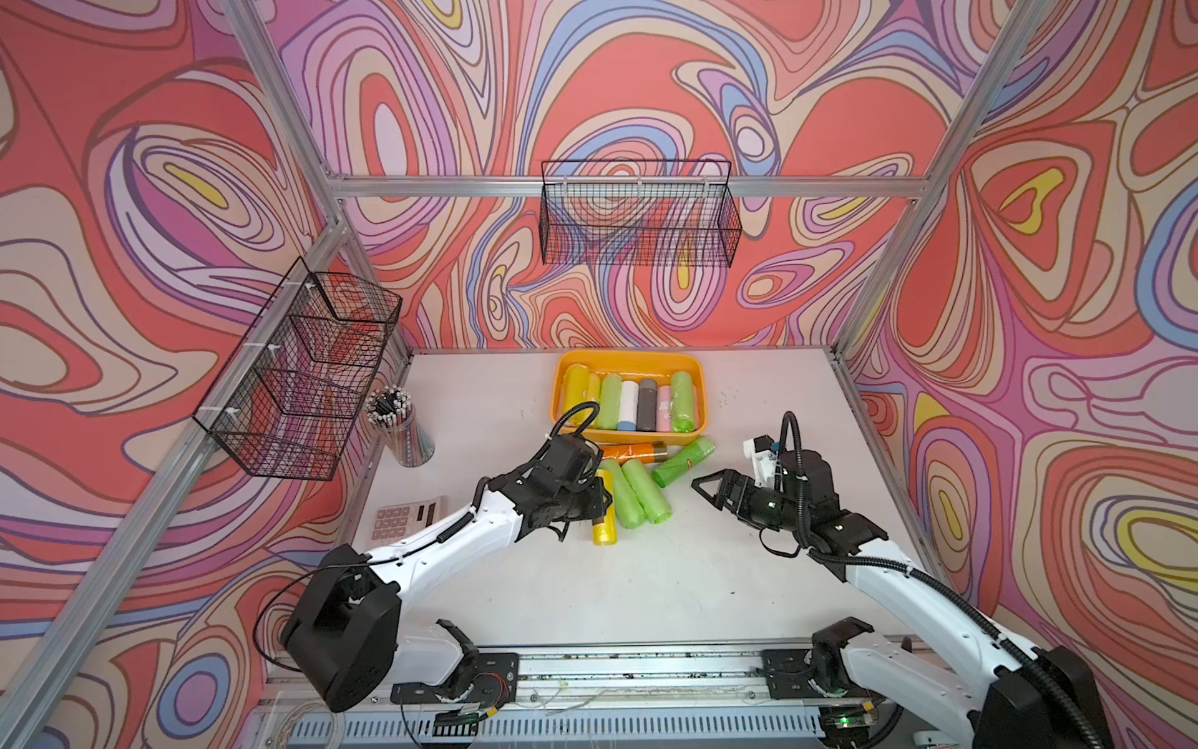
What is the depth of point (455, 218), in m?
0.97
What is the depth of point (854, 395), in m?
1.19
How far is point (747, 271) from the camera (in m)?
1.09
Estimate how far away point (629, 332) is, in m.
1.24
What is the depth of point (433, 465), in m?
1.01
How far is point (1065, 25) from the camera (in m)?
0.66
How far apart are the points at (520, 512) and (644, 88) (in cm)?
75.1
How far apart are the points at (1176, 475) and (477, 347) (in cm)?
126.4
